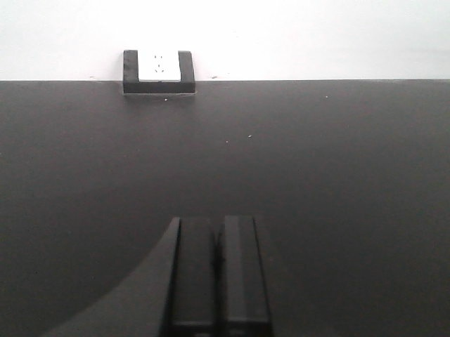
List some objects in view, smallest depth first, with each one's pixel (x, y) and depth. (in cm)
1. black U-shaped bracket: [131, 83]; 70.8 cm
2. white power outlet: [153, 66]; 73.2 cm

